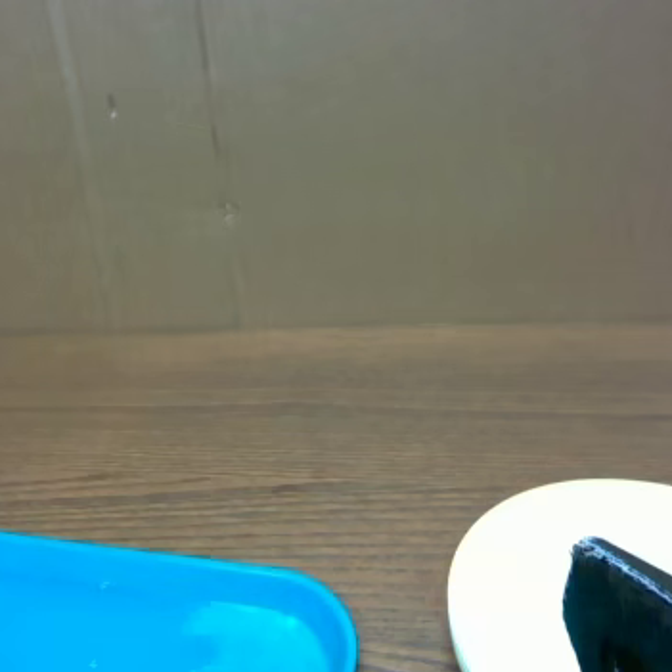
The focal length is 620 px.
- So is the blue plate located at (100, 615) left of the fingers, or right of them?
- left
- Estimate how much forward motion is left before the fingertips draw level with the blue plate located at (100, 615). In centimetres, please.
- 16.7 centimetres
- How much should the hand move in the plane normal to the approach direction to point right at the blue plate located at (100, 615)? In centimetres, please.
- left 8.9 centimetres / down 19.8 centimetres
